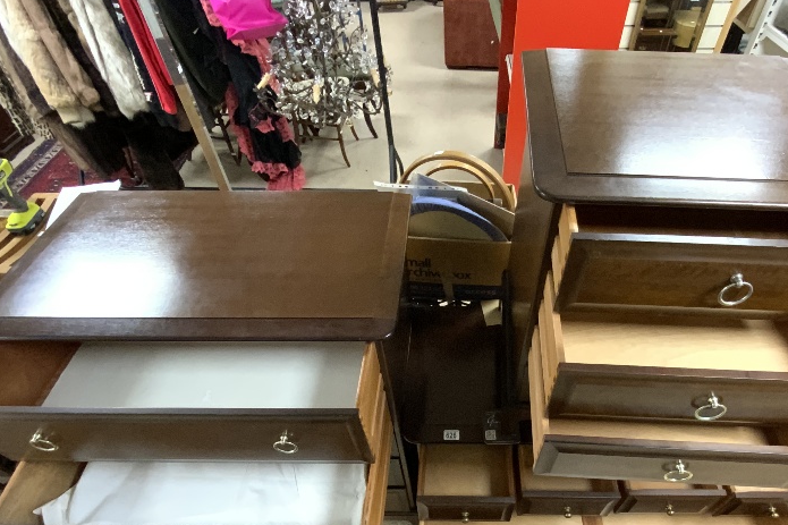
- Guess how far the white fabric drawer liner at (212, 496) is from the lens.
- About 111 centimetres
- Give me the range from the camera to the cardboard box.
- About 144 centimetres
